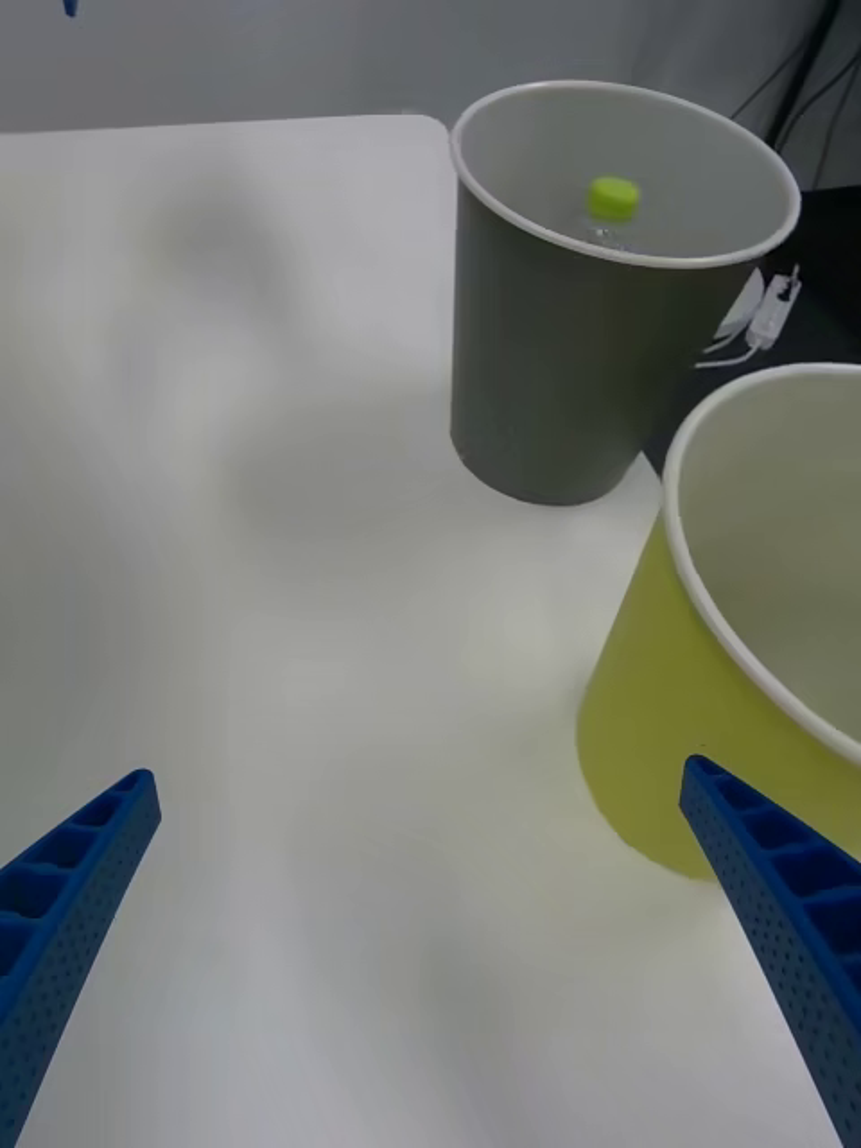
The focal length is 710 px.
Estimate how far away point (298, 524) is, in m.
0.535
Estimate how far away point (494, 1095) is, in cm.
34.9
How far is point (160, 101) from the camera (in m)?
1.554
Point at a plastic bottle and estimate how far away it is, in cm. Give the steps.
Pixel: (610, 201)
Opposite edges: (587, 209), (635, 216)
Size in pixels = √((635 - 587)² + (216 - 209)²) = 49 px
Real size ≈ 3.0 cm
Depth = focal length × real size / size in pixels = 710 × 3.0 / 49 = 43.5 cm
